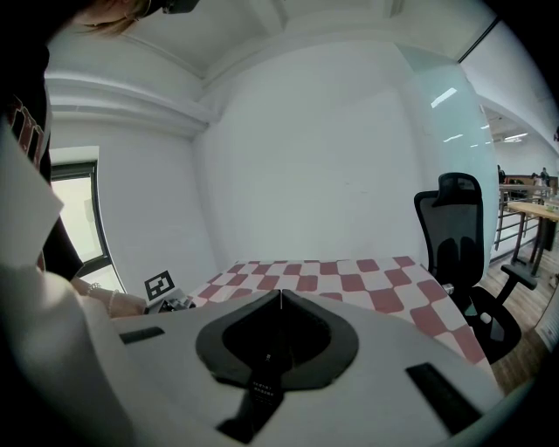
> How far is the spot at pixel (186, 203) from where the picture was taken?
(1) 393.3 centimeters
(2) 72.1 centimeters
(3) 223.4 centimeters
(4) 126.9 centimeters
4
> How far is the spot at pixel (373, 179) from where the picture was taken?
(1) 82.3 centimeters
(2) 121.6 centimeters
1
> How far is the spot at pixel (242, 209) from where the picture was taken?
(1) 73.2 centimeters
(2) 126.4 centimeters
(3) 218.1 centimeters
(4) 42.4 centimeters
2
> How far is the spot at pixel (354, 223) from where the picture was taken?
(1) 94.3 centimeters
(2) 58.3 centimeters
1
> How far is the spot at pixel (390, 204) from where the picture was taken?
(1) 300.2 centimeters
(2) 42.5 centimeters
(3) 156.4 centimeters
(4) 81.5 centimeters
4
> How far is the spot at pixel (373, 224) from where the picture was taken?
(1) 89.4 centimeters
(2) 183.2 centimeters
1
